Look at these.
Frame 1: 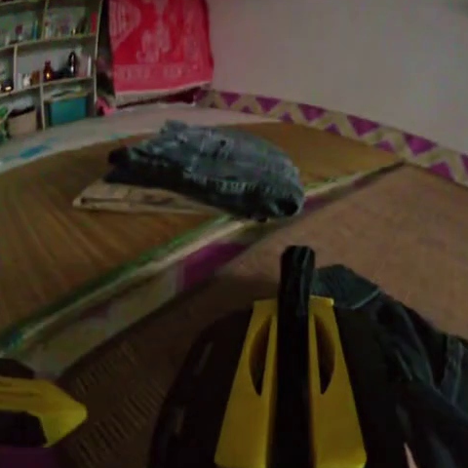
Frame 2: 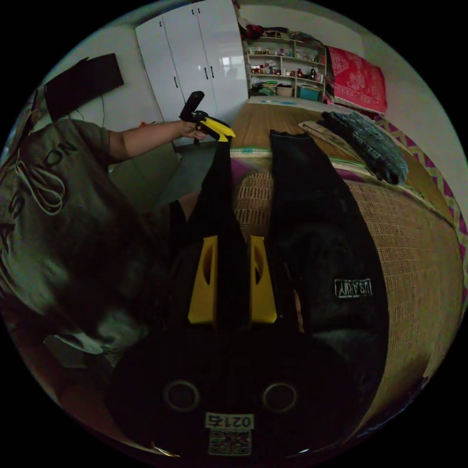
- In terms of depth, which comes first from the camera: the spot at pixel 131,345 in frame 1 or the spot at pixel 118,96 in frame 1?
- The spot at pixel 131,345 in frame 1.
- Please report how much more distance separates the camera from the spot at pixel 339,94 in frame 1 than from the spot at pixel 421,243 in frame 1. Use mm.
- 1155 millimetres.
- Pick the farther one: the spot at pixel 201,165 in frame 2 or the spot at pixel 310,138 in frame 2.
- The spot at pixel 201,165 in frame 2.
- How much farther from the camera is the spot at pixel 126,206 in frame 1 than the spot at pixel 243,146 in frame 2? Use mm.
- 176 millimetres.
